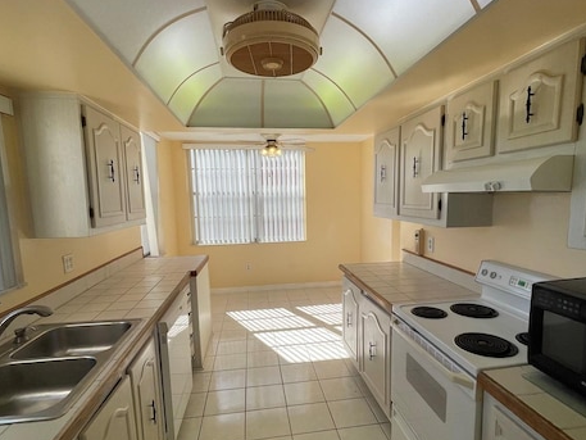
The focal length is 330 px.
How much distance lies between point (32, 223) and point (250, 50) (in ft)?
5.20

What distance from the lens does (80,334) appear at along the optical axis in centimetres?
176

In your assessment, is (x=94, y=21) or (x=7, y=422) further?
(x=94, y=21)

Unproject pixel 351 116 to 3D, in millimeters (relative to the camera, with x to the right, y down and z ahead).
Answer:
(499, -845, 2759)

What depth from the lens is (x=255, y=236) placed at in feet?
16.9

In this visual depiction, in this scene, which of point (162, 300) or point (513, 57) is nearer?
point (513, 57)

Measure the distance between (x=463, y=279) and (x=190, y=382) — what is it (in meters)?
2.14

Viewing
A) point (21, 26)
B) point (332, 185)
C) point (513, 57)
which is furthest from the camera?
point (332, 185)

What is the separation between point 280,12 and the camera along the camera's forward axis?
1.61m

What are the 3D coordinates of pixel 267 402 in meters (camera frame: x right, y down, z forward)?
(-0.19, 1.41, 2.45)

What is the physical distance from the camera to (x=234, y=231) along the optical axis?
512cm

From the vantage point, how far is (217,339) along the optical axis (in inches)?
141

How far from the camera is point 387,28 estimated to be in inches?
72.9

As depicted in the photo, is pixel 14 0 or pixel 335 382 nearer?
pixel 14 0

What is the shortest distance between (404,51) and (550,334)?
151 centimetres

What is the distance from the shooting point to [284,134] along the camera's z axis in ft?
12.6

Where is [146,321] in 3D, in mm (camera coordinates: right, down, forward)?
(-764, 542, 1737)

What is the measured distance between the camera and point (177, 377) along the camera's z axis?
2.08m

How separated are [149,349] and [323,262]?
379cm

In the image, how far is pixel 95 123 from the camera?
7.05ft

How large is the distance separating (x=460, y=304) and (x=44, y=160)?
8.45ft

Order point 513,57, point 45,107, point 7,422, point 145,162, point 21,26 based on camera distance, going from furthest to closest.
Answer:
1. point 145,162
2. point 45,107
3. point 513,57
4. point 21,26
5. point 7,422

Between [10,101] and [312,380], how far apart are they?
2.76 metres
